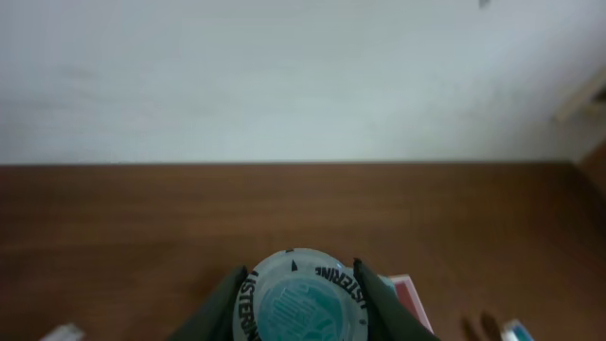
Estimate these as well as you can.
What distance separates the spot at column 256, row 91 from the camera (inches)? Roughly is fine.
About 18 inches.
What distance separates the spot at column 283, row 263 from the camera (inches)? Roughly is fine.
About 3 inches.
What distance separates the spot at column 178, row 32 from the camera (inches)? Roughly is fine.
About 15 inches.
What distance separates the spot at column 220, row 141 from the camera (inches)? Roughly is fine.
About 21 inches.
